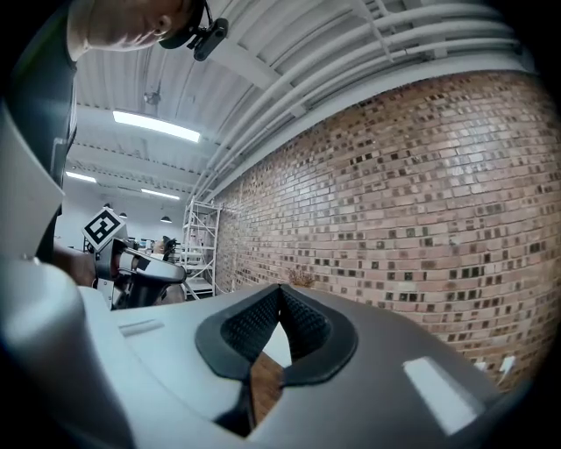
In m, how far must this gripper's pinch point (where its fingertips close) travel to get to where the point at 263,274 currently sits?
1.383

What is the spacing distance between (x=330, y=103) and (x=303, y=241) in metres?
1.410

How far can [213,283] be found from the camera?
2.336 metres

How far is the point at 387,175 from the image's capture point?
686 mm

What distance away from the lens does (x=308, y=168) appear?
1.163 metres

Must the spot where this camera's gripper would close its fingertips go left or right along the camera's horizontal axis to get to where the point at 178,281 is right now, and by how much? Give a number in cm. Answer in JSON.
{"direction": "left", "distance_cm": 15.7}

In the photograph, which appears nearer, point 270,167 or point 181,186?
point 270,167

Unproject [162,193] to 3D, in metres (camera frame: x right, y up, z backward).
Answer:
(-3.541, 0.837, -3.105)

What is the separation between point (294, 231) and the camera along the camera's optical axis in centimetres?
116.9

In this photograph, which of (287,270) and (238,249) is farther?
(238,249)

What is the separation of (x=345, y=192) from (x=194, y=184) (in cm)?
370.5

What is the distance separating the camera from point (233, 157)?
194.9cm

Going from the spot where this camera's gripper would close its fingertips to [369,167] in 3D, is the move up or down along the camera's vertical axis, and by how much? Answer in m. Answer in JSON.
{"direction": "up", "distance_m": 0.419}

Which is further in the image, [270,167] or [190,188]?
[190,188]

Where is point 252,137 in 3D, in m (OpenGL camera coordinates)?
(-0.379, 1.102, -1.540)

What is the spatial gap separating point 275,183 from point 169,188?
4.713m

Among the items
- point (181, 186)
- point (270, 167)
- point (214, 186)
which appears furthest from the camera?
point (181, 186)

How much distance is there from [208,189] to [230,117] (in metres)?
2.362

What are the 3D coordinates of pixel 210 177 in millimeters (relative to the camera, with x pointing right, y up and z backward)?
(-1546, 957, -2604)

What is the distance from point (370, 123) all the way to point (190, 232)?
10.016 feet

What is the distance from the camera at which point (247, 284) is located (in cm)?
155.5

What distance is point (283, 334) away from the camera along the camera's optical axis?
1.581 ft

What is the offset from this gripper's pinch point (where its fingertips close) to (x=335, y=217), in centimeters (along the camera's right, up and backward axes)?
(39.1, 7.9, -80.8)

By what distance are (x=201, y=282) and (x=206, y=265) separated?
17.20 inches

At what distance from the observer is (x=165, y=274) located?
0.154 metres

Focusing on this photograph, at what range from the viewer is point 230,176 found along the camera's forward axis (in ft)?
8.312

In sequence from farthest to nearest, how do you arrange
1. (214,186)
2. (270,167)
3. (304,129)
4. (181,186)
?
(181,186) → (214,186) → (270,167) → (304,129)
